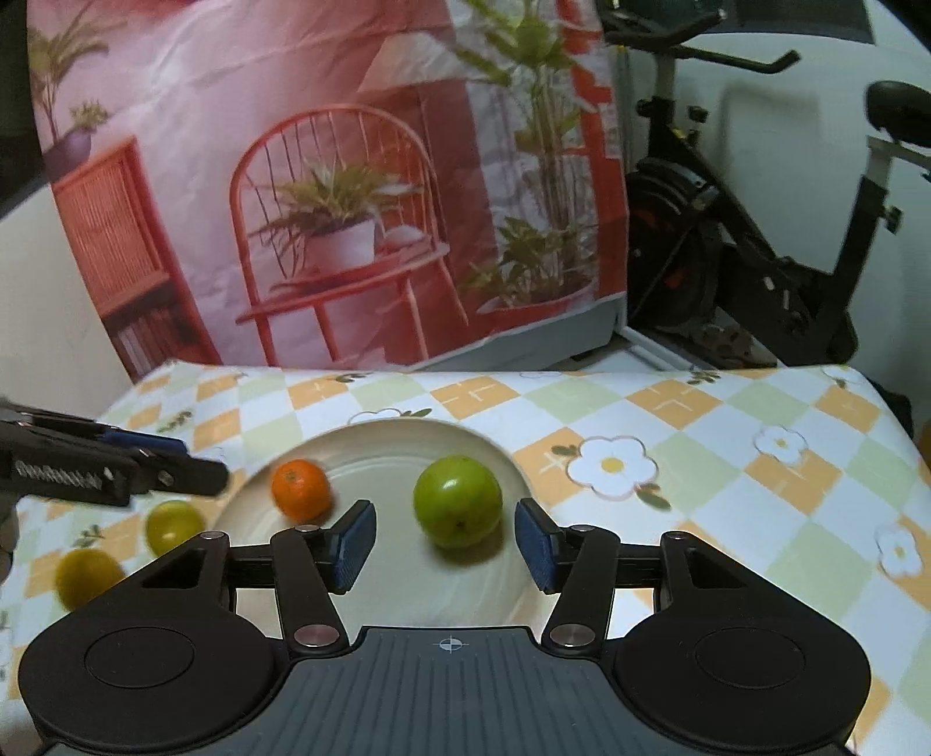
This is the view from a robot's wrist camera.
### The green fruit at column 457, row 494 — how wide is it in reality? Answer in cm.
About 4.4 cm

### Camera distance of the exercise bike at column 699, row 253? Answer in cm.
About 91.7 cm

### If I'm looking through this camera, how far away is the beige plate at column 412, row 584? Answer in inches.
About 8.3 in

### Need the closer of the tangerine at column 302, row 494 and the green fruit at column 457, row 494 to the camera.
The green fruit

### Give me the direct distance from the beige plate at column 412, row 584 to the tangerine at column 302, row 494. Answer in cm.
About 8.7 cm

